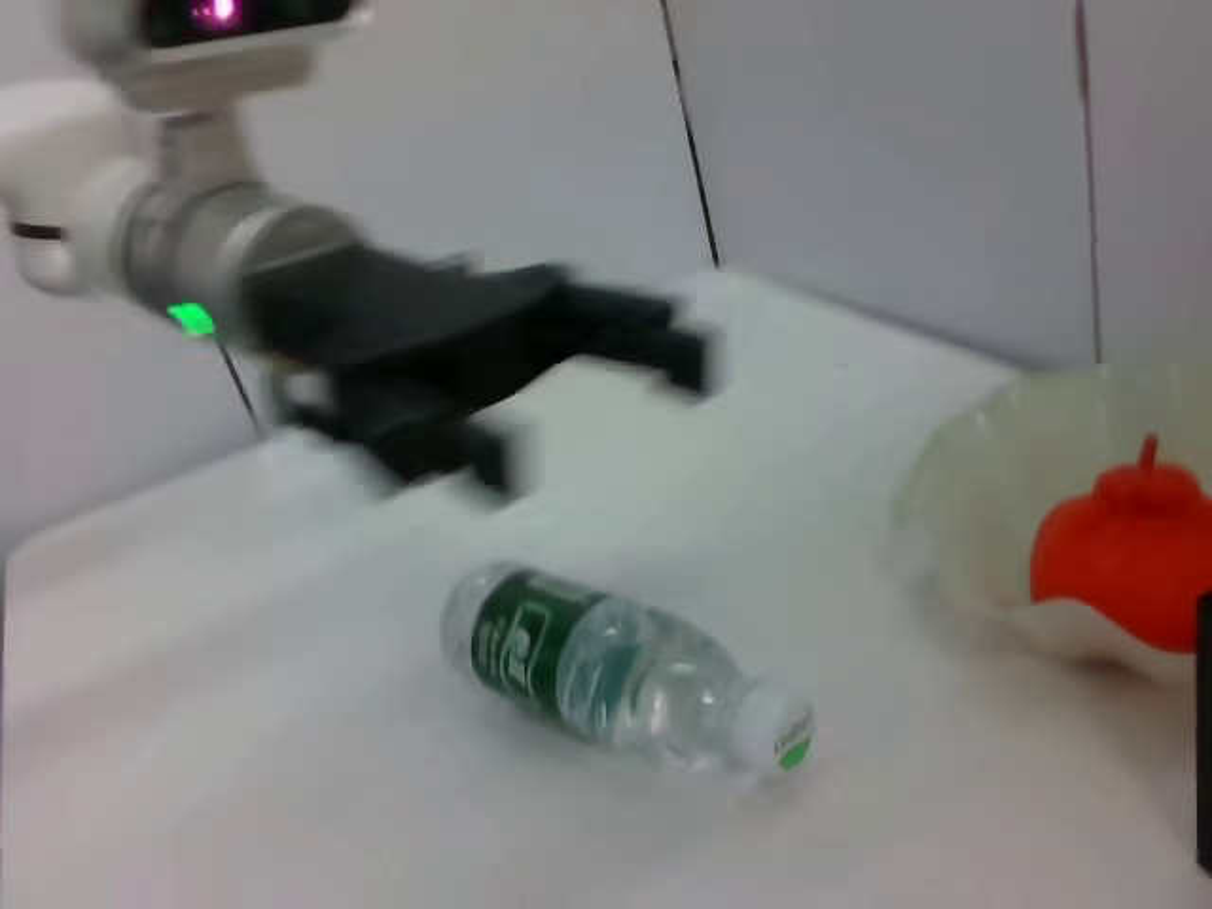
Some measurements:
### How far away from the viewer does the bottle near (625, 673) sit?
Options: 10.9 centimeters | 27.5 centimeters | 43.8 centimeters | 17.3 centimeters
43.8 centimeters

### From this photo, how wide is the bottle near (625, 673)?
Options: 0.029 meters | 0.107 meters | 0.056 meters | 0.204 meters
0.056 meters

